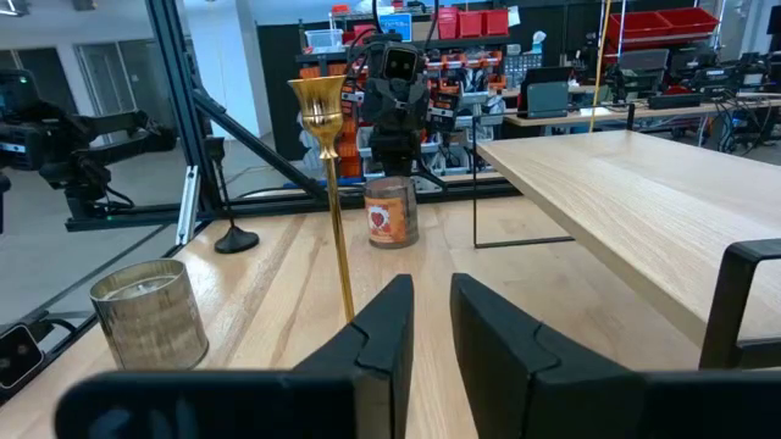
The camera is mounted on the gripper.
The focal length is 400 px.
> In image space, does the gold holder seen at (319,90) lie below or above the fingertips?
above
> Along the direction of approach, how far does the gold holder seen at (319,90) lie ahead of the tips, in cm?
13
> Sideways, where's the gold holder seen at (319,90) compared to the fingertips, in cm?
5 left
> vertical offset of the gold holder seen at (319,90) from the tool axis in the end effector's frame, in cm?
5 up
